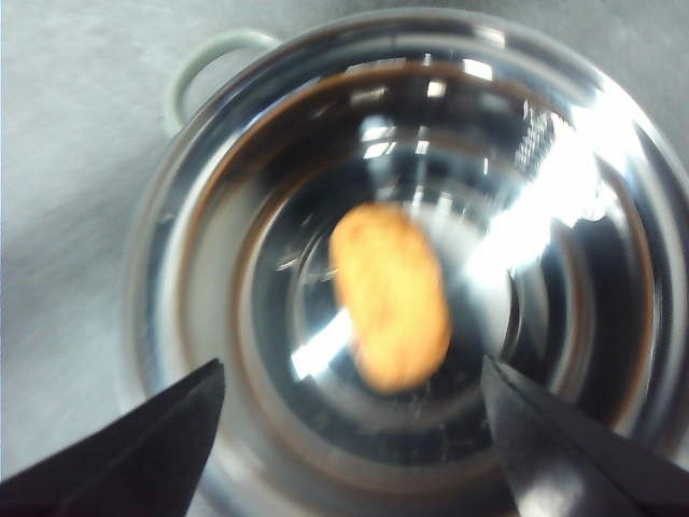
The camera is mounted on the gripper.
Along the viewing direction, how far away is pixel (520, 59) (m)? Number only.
0.199
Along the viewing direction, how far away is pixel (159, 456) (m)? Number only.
0.090
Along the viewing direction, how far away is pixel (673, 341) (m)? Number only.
0.186
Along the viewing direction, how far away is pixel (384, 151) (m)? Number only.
0.277
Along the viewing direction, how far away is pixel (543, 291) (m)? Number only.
0.262
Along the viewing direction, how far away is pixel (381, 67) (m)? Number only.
0.224
